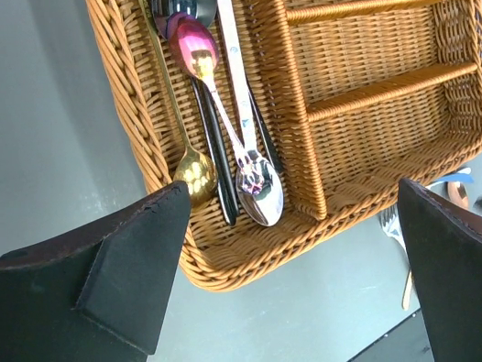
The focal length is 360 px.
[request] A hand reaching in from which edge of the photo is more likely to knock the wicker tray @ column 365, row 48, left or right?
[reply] right
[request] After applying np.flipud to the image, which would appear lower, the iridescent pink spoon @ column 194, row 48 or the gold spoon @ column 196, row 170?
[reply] the iridescent pink spoon
